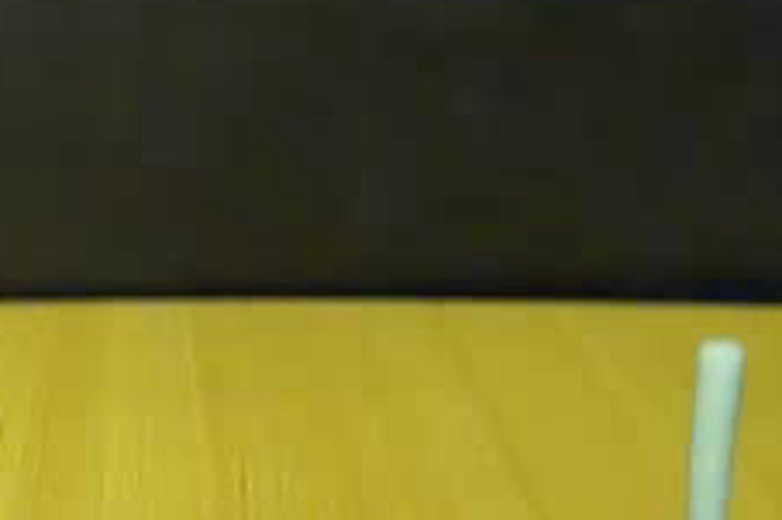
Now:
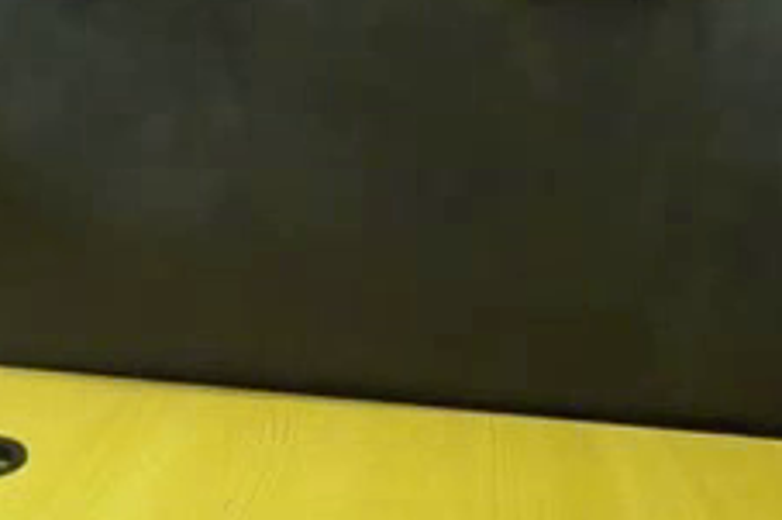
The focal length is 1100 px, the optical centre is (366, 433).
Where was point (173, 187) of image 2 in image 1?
out of view
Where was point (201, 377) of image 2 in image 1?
out of view
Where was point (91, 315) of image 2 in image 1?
out of view
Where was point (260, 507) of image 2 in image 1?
out of view
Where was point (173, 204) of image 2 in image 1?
out of view
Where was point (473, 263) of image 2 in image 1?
out of view
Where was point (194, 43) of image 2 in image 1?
out of view
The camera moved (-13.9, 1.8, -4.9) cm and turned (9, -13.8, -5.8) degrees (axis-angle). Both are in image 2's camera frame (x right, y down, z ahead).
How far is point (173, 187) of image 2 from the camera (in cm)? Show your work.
In image 1: out of view, so can't triangulate
Estimated depth ≈ 61.3 cm
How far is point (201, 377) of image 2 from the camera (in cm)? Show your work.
In image 1: out of view, so can't triangulate
Estimated depth ≈ 68.3 cm
